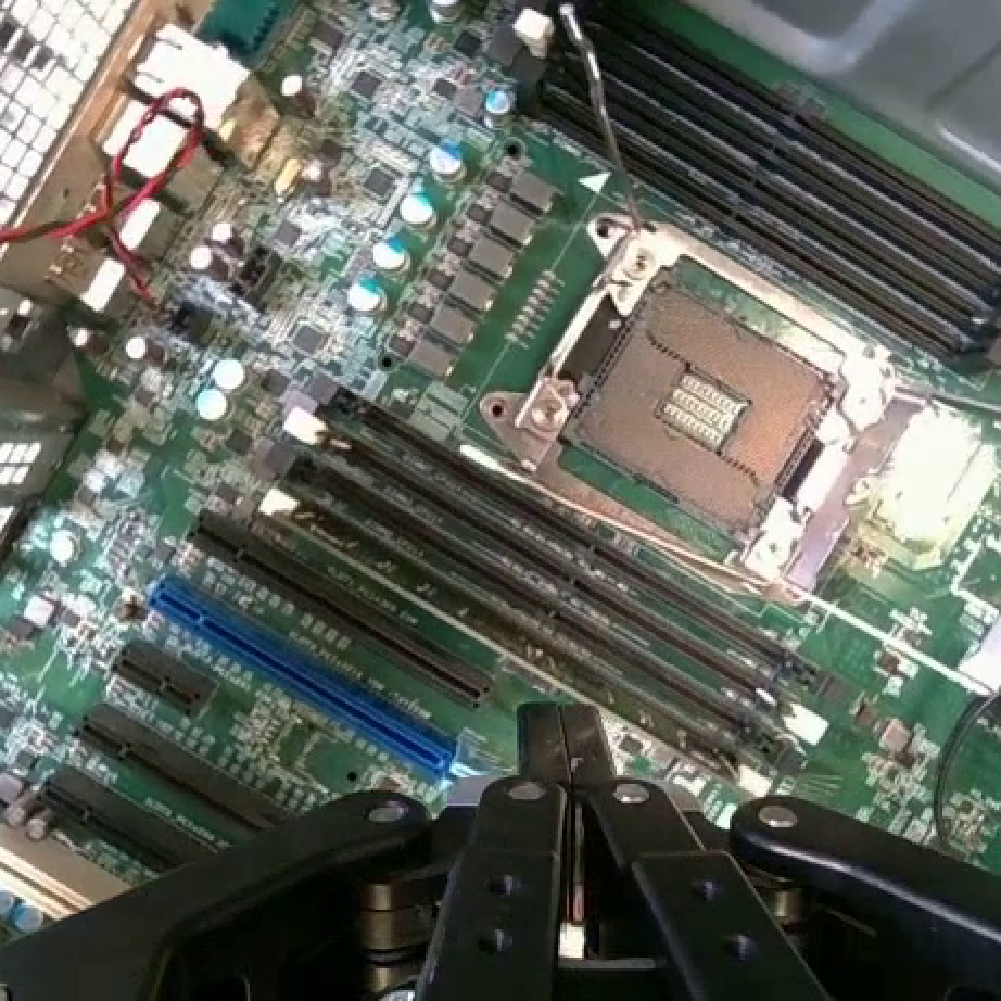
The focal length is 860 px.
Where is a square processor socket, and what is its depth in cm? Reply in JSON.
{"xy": [700, 404], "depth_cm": 22.9}
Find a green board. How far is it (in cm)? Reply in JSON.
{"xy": [144, 467], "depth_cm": 23.3}
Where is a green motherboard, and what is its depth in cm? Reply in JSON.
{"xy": [956, 533], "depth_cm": 23.0}
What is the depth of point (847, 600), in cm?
23.1
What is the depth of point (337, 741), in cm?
23.4
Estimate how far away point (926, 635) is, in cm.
23.0
